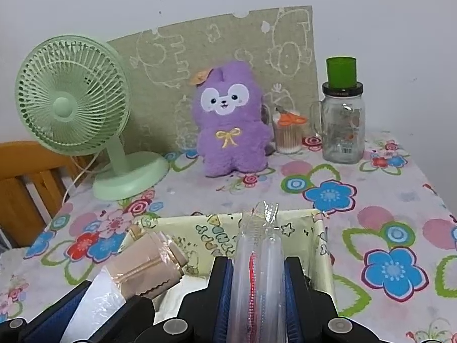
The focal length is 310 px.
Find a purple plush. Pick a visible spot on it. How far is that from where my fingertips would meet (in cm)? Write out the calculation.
Where the fingertips would meet: pixel (257, 274), depth ≈ 12.9 cm
Purple plush: pixel (234, 136), depth ≈ 53.7 cm
Forward = object depth − fingertip depth = 53.7 − 12.9 = 40.8 cm
Right of the fingertips ≈ -3.8 cm
Down from the fingertips ≈ -12.9 cm
Straight-line distance = √(forward² + right² + down²) = √(40.8² + (-3.8)² + (-12.9)²) = 43.0 cm
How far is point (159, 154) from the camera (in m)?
0.642
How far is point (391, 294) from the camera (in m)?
0.300
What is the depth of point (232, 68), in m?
0.573
